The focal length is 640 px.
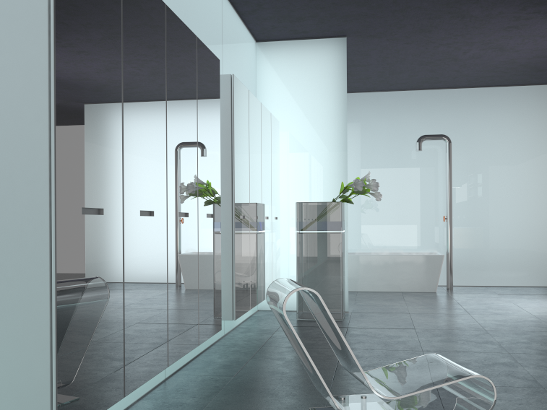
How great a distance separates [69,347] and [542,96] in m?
11.4

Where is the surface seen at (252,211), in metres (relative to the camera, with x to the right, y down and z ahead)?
(-0.22, 0.06, 6.57)

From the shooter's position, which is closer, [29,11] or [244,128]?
[29,11]

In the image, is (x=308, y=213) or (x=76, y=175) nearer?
(x=76, y=175)

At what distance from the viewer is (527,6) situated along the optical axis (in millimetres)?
7745

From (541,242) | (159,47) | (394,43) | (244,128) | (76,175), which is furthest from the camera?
(541,242)

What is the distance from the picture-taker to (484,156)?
12.2m

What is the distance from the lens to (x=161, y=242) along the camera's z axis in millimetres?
3768

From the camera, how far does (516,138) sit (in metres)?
12.1

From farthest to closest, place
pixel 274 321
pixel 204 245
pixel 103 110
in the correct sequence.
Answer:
pixel 274 321 → pixel 204 245 → pixel 103 110

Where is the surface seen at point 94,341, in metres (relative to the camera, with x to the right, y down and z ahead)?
(-0.80, 0.61, 2.85)

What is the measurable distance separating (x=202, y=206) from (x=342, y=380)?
1.75m

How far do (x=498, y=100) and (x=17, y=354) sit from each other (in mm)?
11307

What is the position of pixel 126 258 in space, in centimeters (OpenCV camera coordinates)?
(-75, 27, 323)

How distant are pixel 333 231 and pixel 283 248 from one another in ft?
3.67

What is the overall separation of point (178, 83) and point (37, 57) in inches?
64.1

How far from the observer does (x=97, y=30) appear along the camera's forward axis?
9.66 feet

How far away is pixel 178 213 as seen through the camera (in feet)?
13.4

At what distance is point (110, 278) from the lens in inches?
120

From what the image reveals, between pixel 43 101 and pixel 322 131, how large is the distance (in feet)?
21.5

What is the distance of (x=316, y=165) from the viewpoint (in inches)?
349

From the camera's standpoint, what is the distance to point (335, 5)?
24.9ft

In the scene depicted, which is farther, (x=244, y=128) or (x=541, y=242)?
(x=541, y=242)
